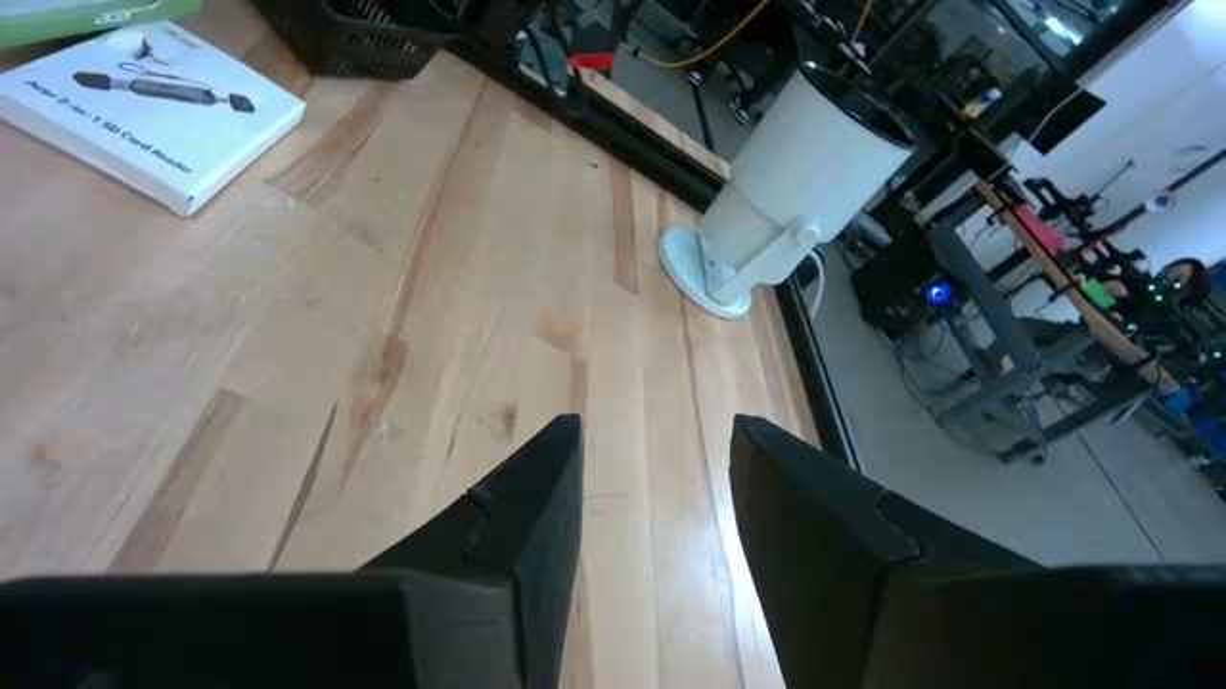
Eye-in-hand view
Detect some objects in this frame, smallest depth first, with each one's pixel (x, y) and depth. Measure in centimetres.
wooden workbench: [297, 372], 27.4 cm
white card reader box: [161, 110], 30.2 cm
white cylindrical lamp: [826, 146], 44.2 cm
wooden workbench: [1096, 322], 277.1 cm
green package: [1092, 289], 296.7 cm
office chair: [767, 48], 388.1 cm

